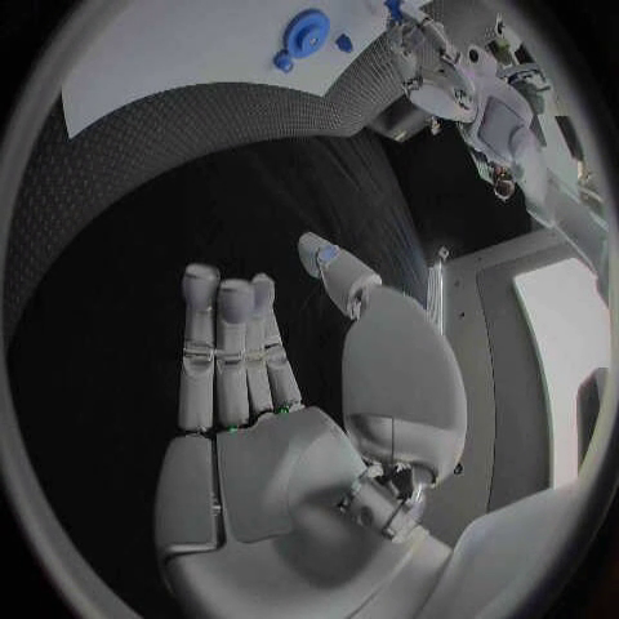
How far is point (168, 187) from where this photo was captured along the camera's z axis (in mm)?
183

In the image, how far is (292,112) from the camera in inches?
10.27

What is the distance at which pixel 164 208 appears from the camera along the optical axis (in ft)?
0.601

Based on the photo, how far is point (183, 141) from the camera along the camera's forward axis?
0.155 m

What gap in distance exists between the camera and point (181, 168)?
0.194 m

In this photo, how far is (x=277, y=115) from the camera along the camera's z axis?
24.4 centimetres

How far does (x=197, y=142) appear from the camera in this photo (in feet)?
0.582

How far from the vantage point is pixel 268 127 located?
0.262 meters

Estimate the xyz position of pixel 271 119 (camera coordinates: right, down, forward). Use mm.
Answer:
(-60, -278, 243)

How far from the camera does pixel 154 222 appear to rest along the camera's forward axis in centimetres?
17.3
